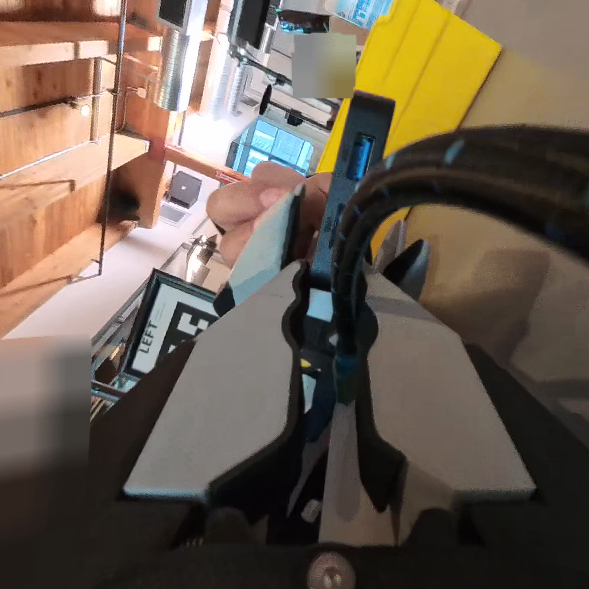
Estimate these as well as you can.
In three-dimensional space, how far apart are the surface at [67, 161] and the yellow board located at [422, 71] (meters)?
4.90
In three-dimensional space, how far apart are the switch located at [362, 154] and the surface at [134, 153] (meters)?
5.65
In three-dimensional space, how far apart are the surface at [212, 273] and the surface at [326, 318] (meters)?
3.35
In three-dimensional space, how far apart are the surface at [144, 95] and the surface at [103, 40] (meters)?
1.42
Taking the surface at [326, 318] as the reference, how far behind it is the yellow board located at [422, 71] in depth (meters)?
0.13
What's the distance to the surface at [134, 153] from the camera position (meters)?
5.18
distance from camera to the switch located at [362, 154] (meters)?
0.12
